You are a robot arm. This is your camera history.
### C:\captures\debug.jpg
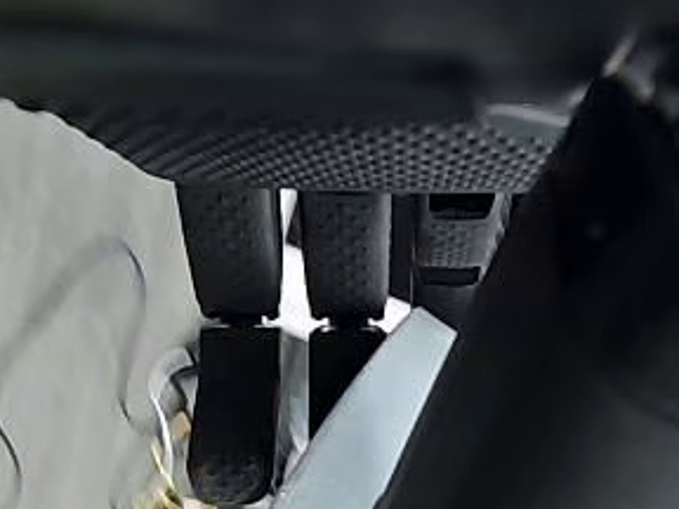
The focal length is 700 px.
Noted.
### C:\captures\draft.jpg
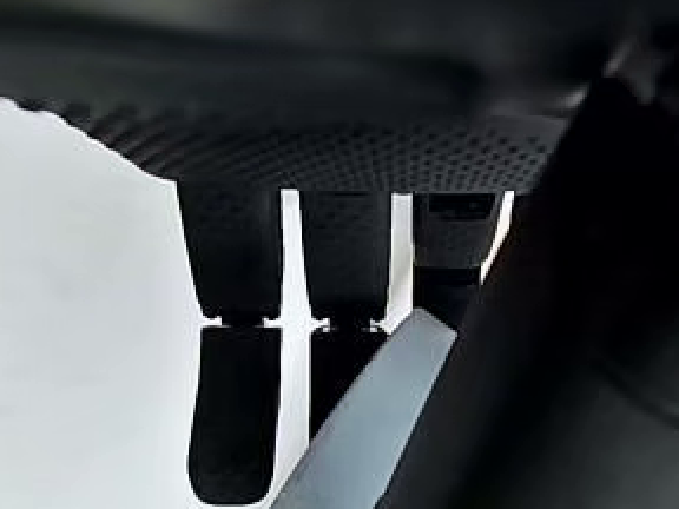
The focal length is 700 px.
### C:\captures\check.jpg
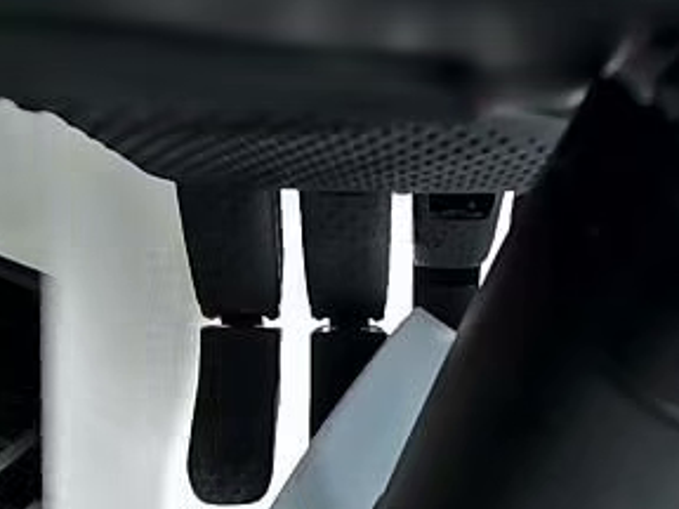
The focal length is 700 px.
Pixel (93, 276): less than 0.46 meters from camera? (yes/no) yes
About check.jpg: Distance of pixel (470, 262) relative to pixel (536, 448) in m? Looks like 0.097 meters.
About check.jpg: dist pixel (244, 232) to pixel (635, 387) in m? Close to 0.100 meters.
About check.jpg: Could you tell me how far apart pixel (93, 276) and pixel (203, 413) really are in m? Somewhere around 0.071 meters.
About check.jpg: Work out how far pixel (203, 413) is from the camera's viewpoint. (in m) The camera is 0.143 meters from pixel (203, 413).
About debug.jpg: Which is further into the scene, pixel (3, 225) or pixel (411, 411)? It's pixel (3, 225).
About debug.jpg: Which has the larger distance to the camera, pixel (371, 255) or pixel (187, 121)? The farther one is pixel (371, 255).
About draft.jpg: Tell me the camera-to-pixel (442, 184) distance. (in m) About 0.093 meters from the camera.
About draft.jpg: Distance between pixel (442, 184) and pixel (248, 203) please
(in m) I'd say 0.045 meters.
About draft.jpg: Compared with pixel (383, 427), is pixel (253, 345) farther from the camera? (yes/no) yes
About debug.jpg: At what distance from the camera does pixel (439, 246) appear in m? Estimated at 0.136 meters.
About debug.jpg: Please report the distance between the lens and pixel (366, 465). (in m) It's about 0.117 meters away.
